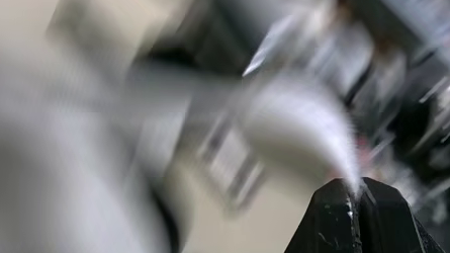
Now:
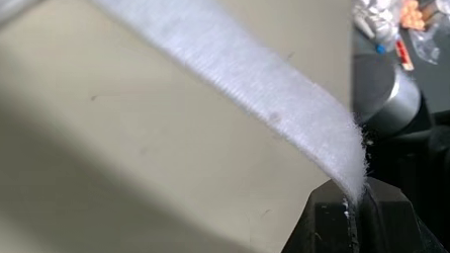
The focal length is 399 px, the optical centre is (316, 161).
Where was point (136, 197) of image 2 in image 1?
out of view
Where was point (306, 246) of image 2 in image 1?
on the gripper
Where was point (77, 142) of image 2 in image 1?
out of view
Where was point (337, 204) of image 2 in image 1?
on the gripper
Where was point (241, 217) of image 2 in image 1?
out of view
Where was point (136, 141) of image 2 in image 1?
out of view
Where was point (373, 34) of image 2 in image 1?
hidden
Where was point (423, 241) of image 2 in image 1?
on the gripper
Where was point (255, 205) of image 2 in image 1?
out of view
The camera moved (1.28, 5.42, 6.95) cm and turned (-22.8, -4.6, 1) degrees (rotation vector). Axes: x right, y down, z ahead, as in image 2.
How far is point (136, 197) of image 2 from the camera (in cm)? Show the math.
Same point in image 1: out of view, so can't triangulate
Depth by eye ≈ 11.2 cm
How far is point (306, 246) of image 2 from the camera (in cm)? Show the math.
Same point in image 1: it moves with the camera, so can't triangulate
Depth by eye ≈ 6.8 cm
